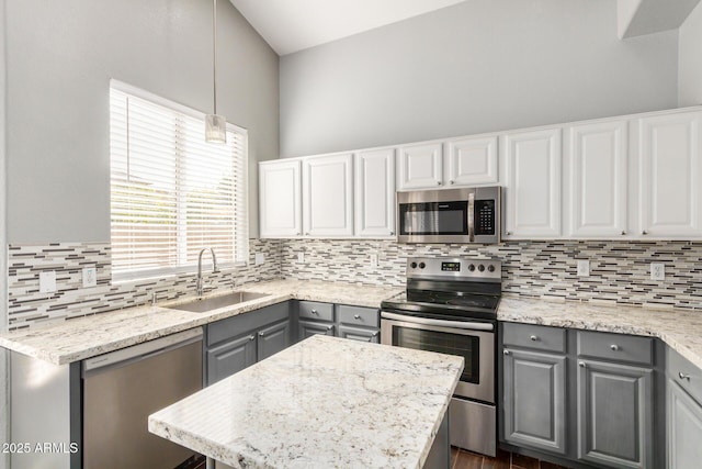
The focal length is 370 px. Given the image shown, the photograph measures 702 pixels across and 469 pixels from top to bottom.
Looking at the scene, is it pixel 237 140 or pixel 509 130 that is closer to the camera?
pixel 509 130

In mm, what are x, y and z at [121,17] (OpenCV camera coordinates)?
(-1528, -1444, 2432)

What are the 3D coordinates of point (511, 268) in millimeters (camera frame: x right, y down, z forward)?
(1279, 271, 2910)

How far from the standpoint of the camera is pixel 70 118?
2174 mm

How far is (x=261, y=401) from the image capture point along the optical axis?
43.3 inches

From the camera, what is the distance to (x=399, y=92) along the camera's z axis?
338 centimetres

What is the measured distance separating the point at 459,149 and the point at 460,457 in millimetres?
2126

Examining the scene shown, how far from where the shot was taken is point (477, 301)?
2674mm

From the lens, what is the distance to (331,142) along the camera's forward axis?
3.68 metres

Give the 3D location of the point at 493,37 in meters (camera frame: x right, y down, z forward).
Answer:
(1.17, -1.62, 3.01)

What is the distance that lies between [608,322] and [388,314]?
52.8 inches

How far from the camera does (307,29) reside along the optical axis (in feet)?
11.7

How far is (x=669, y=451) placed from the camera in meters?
1.91

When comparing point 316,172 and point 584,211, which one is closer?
point 584,211

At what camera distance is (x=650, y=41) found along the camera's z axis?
2.54 m

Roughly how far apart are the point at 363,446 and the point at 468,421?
1.89 metres

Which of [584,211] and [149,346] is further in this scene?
[584,211]

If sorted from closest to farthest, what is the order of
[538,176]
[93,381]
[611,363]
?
[93,381] → [611,363] → [538,176]

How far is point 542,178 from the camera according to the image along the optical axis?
250 cm

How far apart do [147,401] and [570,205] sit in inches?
111

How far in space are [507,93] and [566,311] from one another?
1740 millimetres

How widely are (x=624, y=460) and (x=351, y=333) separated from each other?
1.81 metres

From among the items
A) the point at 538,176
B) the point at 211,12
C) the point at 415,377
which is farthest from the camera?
the point at 211,12
